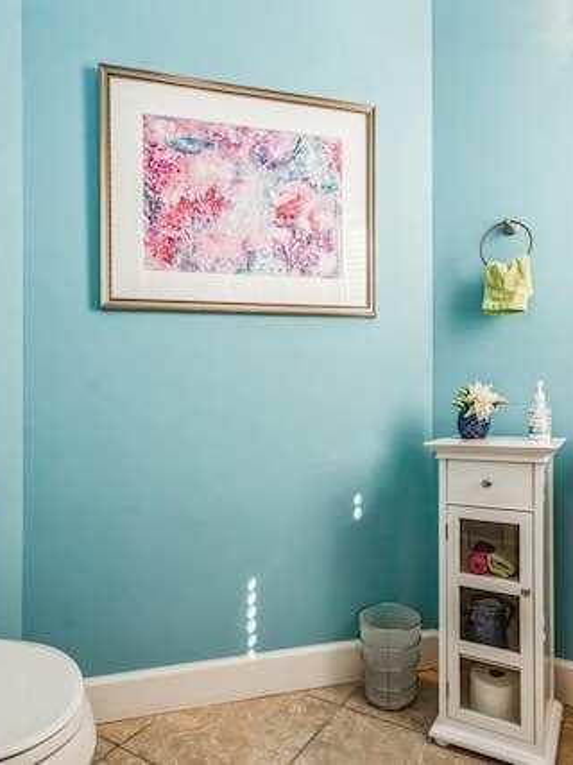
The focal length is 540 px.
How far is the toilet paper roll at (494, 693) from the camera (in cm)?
149.2
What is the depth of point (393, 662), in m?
1.695
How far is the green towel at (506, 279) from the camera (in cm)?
170.1
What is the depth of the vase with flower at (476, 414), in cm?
162.3
